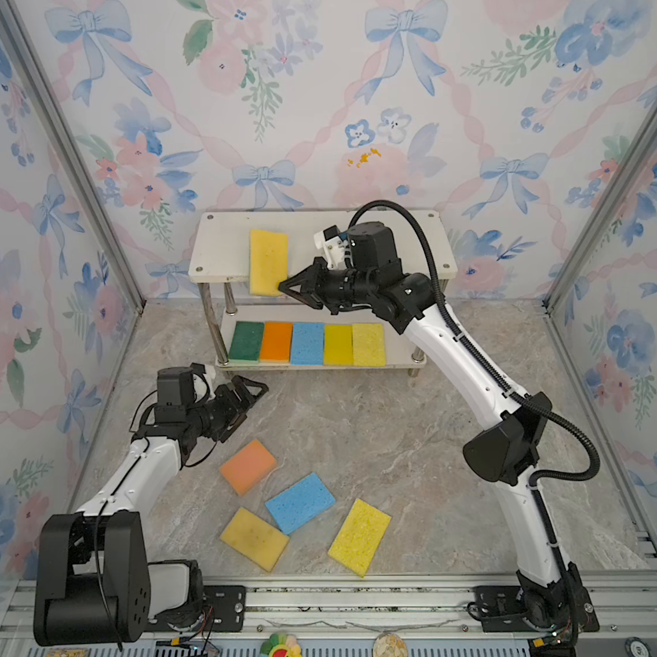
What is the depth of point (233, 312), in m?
1.114
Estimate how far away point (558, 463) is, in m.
0.931
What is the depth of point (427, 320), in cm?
59.9
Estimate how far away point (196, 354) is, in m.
1.114
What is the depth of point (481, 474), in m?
0.618
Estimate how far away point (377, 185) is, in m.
1.003
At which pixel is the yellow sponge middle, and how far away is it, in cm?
(368, 338), 104.7 cm
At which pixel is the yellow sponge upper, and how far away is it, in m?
(338, 339), 1.040 m
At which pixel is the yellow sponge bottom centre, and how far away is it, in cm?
(357, 544), 81.4 cm
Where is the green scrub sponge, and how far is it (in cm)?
(248, 336), 104.1 cm
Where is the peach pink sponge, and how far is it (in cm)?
(247, 468), 90.9 cm
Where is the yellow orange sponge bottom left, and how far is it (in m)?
(258, 540), 0.813 m
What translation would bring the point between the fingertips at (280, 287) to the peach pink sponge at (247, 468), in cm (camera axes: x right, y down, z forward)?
-8.2, 36.3, 12.7
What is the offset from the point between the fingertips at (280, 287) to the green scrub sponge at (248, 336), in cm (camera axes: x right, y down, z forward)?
-10.2, 8.4, 25.9
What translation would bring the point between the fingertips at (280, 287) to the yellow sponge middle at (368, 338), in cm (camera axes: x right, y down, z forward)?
18.7, 8.7, 26.5
